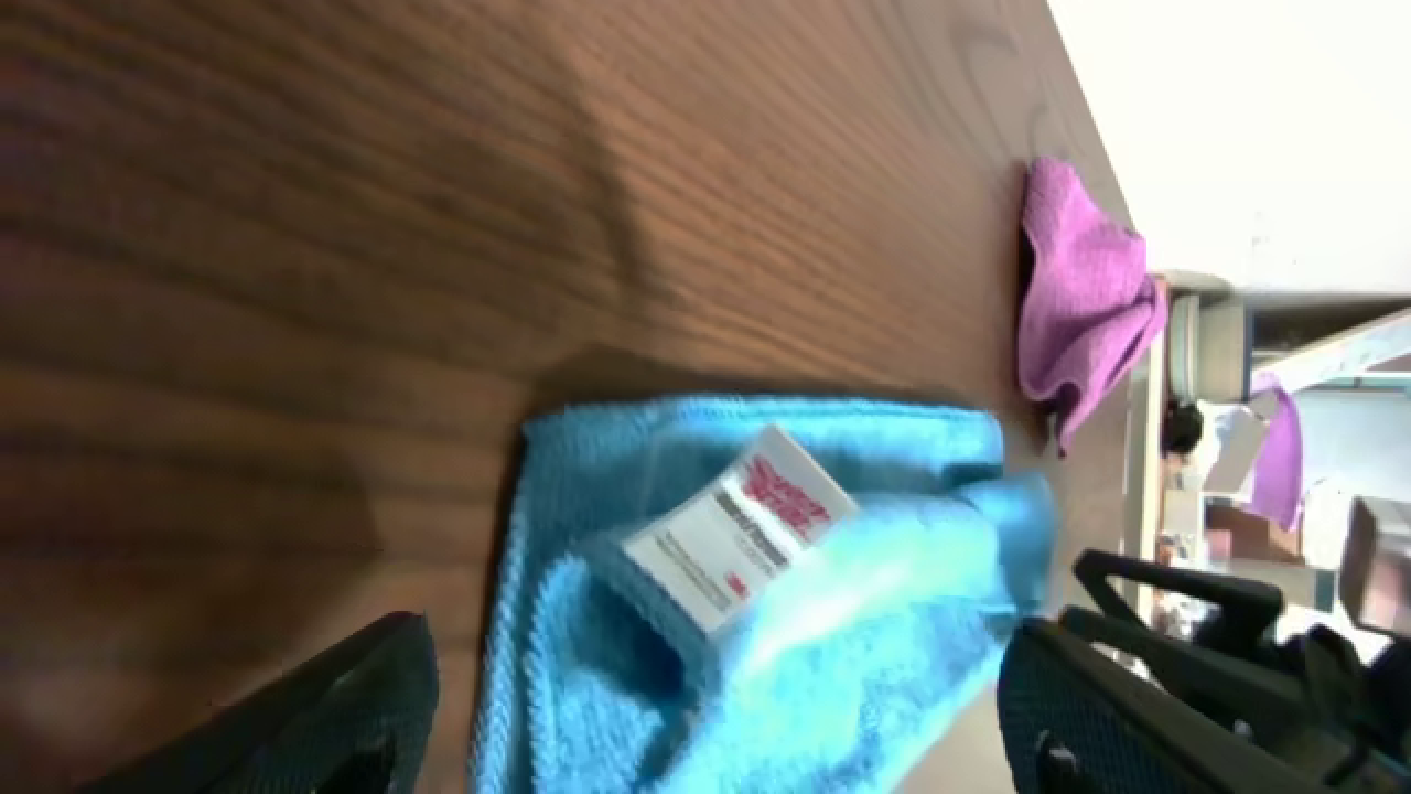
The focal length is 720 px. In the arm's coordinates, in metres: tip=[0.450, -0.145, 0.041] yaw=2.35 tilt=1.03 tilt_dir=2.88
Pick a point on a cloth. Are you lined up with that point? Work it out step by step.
Cloth: at (750, 640)
Spot straight below the gripper: (471, 590)
Offset right in the picture ≈ 0.022 m
Offset up in the picture ≈ -0.006 m
Picture right, in the arm's axes = (cos(yaw), sin(yaw)) = (cos(2.35), sin(2.35)) = (-0.703, 0.711)
Picture up, in the arm's axes = (-sin(yaw), cos(yaw)) = (-0.711, -0.703)
Move = offset right × picture right + offset up × picture up = 0.022 × (-0.703, 0.711) + (-0.006) × (-0.711, -0.703) = (-0.011, 0.020) m
New position = tip + move = (0.450, -0.145) + (-0.011, 0.020) = (0.439, -0.125) m
Distance to move = √((-0.011)² + 0.020²) = 0.023 m
Lined up (within 0.02 m)? 0.023 ≥ 0.02, so no
